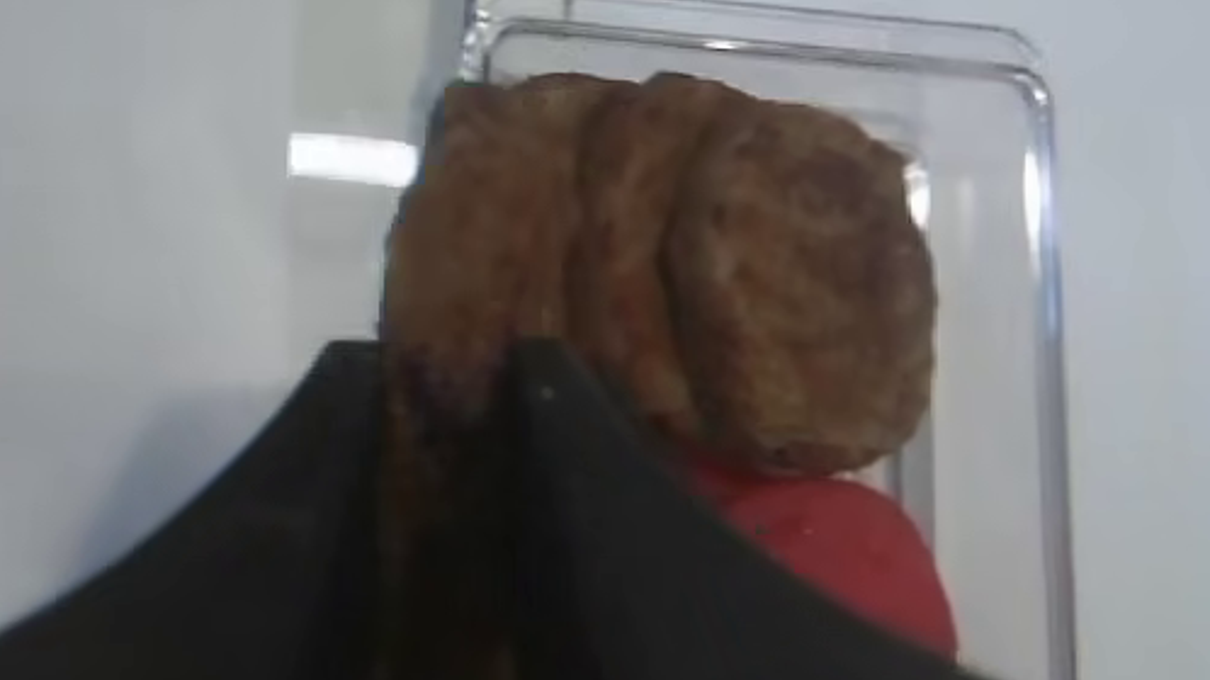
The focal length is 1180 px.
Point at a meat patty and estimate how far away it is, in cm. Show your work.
Position in the image: (798, 258)
Edge pixels: (776, 103), (828, 471)
Span in pixels = √((828 − 776)² + (471 − 103)²) = 372 px
Physical span ≈ 8.4 cm
Distance from the camera = focal length × physical span ÷ span in pixels = 1180 × 8.4 ÷ 372 = 26.6 cm
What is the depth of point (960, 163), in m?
0.326
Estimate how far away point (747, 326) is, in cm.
24.9
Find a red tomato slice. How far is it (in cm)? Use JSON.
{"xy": [837, 533], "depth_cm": 28.3}
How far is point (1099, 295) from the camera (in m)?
0.323
